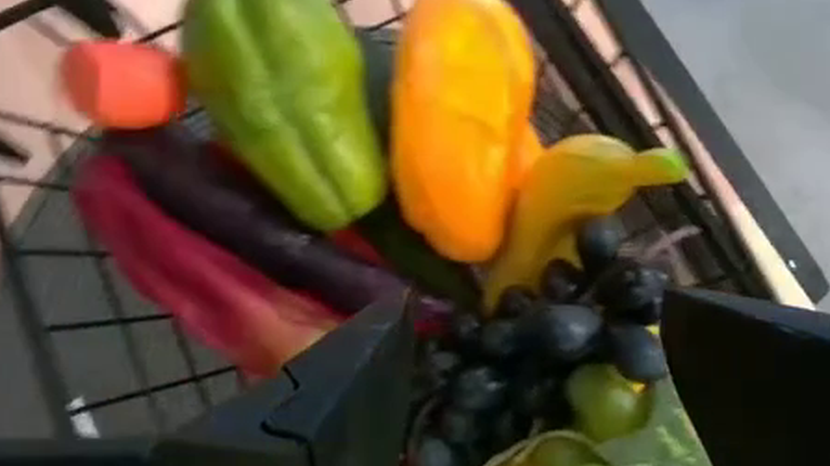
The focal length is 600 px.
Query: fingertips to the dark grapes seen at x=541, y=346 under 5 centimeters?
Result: no
